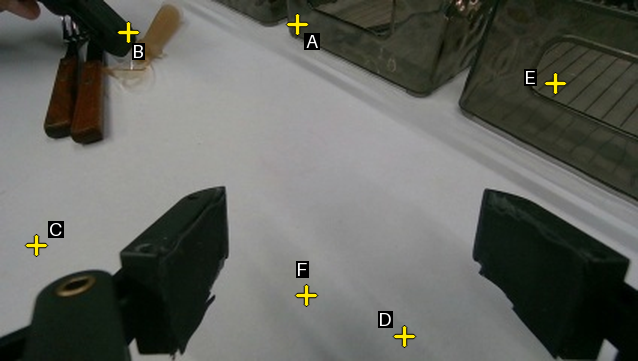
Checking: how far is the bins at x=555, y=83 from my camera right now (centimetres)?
About 21.4 centimetres

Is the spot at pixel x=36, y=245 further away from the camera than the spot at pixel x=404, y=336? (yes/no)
Yes

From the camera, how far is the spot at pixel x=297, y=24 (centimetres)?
About 28.0 centimetres

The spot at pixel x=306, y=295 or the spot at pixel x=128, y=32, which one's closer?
The spot at pixel x=306, y=295

